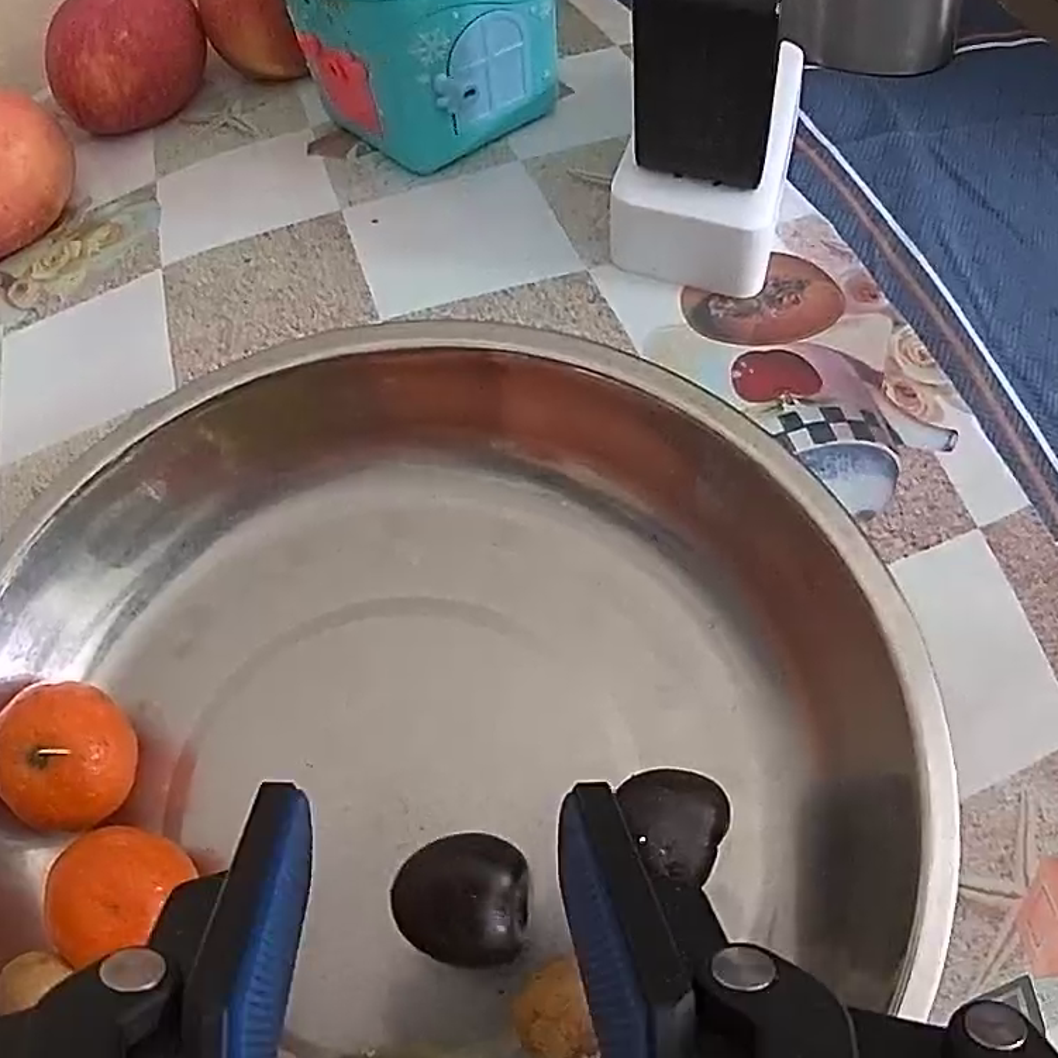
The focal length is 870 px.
Q1. Quick check: width of the small dark fruit at x=467, y=886?
A1. 0.028 m

Q2. How far are the small dark fruit at x=467, y=886 and the shiny round metal tray at x=434, y=575 from each other?
A2. 0.083 m

